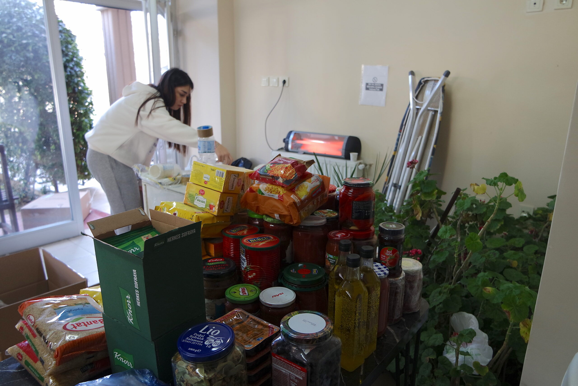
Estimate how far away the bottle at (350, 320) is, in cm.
87.2
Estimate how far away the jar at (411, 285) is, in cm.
111.5
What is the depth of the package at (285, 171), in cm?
124.0
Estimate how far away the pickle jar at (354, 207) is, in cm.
107.5
